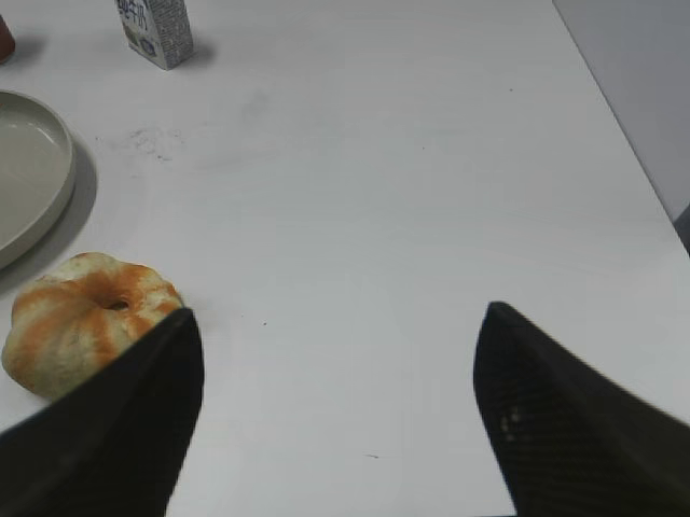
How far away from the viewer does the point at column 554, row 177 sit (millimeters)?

about 447 mm

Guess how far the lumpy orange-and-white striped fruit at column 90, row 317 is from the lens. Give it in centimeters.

about 32.8 cm

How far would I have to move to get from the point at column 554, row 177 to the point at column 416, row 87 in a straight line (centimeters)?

about 16.6 cm

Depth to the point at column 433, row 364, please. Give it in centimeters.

about 35.3 cm

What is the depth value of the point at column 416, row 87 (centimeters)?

about 53.0 cm

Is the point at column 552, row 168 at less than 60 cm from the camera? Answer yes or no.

yes

